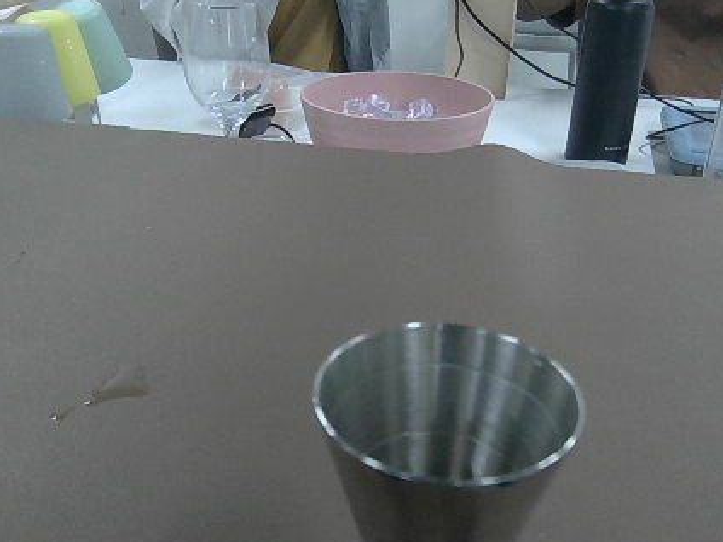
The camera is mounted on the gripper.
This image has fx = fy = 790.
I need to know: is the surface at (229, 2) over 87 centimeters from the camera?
No

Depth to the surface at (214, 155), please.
Approximately 60.6 centimeters

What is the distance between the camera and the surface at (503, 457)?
Approximately 15.5 centimeters

